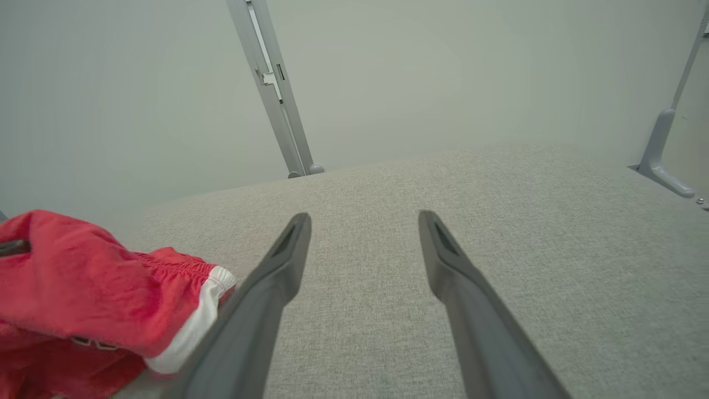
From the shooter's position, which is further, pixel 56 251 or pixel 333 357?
pixel 333 357

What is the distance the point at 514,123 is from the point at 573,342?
0.656 m

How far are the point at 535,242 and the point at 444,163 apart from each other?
0.176 m

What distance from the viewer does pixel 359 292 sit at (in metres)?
0.212

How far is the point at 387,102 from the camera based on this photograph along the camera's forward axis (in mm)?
663

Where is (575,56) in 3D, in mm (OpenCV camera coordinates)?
(501, -326, 600)

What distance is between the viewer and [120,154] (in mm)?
716

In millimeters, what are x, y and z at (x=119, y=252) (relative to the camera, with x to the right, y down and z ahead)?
(-143, 32, 163)

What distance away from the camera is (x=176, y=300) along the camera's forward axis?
16.9 cm

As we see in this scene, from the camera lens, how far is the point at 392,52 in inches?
23.84

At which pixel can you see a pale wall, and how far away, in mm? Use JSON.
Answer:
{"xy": [138, 82], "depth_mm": 622}

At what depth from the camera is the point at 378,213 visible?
295 mm

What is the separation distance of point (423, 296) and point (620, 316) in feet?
0.398

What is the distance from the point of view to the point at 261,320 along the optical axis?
0.068 metres

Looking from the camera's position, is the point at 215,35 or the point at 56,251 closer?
the point at 56,251

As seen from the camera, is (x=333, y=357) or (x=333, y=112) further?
(x=333, y=112)

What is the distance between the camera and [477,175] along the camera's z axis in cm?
33.0

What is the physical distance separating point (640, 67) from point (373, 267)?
2.755 ft
